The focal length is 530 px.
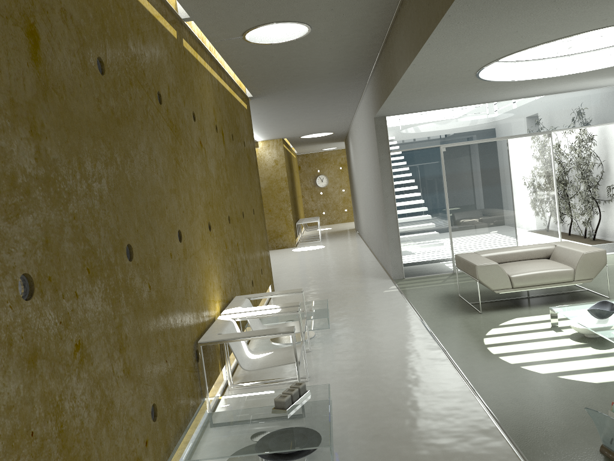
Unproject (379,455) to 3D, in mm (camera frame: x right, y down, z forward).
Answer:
(442, 1379, 3257)

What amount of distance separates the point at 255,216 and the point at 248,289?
5.64ft

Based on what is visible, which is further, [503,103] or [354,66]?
[503,103]

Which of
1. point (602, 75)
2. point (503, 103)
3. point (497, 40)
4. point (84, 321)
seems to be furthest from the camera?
point (503, 103)

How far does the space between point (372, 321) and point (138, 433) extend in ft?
13.3

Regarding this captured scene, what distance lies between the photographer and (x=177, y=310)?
3.61 metres

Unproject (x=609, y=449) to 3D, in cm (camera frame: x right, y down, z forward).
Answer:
(167, 121, 294)

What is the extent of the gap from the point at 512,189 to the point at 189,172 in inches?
240

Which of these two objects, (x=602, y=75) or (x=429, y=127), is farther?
(x=429, y=127)

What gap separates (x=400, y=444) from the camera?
336cm

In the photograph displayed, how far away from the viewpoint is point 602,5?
12.5 feet

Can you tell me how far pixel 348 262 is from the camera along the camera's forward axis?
11640 mm

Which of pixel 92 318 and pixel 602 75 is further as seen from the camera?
pixel 602 75

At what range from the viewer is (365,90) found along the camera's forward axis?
9521 millimetres

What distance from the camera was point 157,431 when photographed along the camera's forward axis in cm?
297

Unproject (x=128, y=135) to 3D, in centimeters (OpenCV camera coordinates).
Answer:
(-104, -55, 308)

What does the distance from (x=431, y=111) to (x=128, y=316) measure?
7.02 metres

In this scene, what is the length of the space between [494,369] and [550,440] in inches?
48.6

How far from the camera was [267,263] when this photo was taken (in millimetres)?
8748

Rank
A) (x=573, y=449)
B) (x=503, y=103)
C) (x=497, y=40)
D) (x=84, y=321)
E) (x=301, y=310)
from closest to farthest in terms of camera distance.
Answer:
1. (x=84, y=321)
2. (x=573, y=449)
3. (x=497, y=40)
4. (x=301, y=310)
5. (x=503, y=103)

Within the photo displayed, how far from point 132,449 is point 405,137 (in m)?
7.07

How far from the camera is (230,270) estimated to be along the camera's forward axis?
5591 mm

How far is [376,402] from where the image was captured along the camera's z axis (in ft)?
13.3
